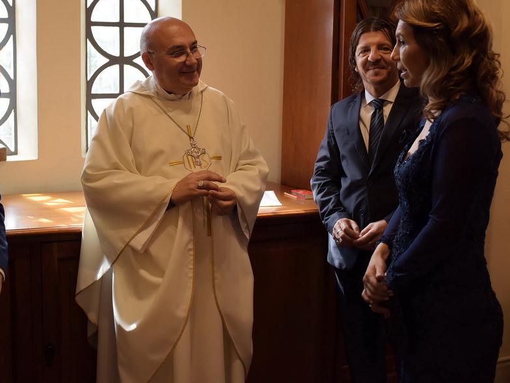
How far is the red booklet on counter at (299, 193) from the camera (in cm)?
379.7
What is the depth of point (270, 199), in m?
3.62
